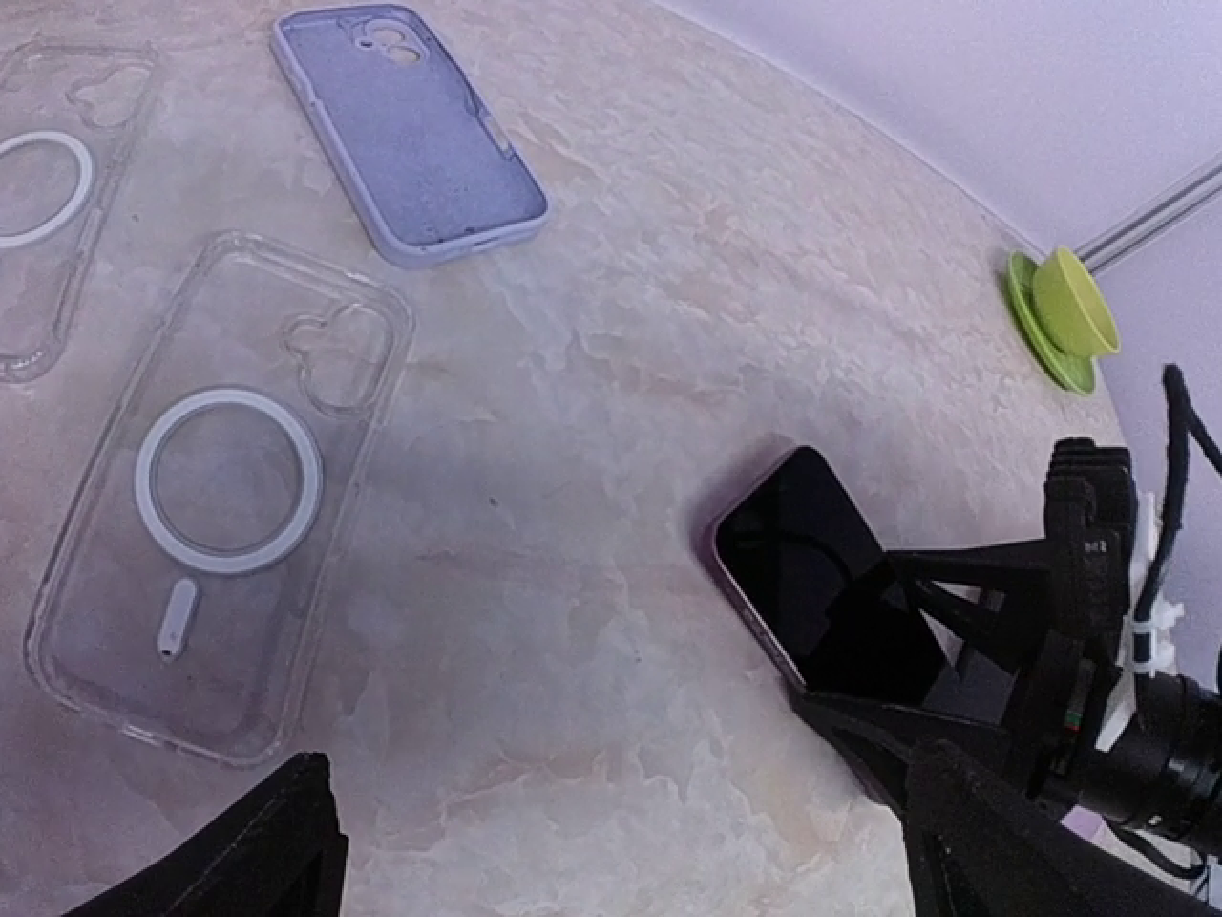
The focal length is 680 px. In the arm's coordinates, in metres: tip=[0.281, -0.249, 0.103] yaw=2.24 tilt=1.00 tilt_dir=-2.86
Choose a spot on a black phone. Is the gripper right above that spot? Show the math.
Black phone: pixel (804, 572)
Where the gripper would land: (446, 775)
Gap right in the picture ≈ 0.129 m
Gap up in the picture ≈ 0.071 m
Picture right, in the arm's axes = (cos(yaw), sin(yaw)) = (cos(2.24), sin(2.24)) = (-0.620, 0.784)
Picture up, in the arm's axes = (-sin(yaw), cos(yaw)) = (-0.784, -0.620)
Move = gap right × picture right + gap up × picture up = 0.129 × (-0.620, 0.784) + 0.071 × (-0.784, -0.620) = (-0.136, 0.057) m
Target = tip + move = (0.281, -0.249) + (-0.136, 0.057) = (0.145, -0.192) m
Distance to move = √((-0.136)² + 0.057²) = 0.147 m
Lined up (within 0.02 m)? 0.147 ≥ 0.02, so no
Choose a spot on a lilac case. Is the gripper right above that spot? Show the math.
Lilac case: pixel (440, 186)
Where the gripper would land: (446, 775)
Gap right in the picture ≈ -0.023 m
Gap up in the picture ≈ 0.206 m
Picture right, in the arm's axes = (cos(yaw), sin(yaw)) = (cos(2.24), sin(2.24)) = (-0.620, 0.784)
Picture up, in the arm's axes = (-sin(yaw), cos(yaw)) = (-0.784, -0.620)
Move = gap right × picture right + gap up × picture up = -0.023 × (-0.620, 0.784) + 0.206 × (-0.784, -0.620) = (-0.147, -0.146) m
Target = tip + move = (0.281, -0.249) + (-0.147, -0.146) = (0.134, -0.395) m
Distance to move = √((-0.147)² + (-0.146)²) = 0.207 m
Lined up (within 0.02 m)? 0.207 ≥ 0.02, so no
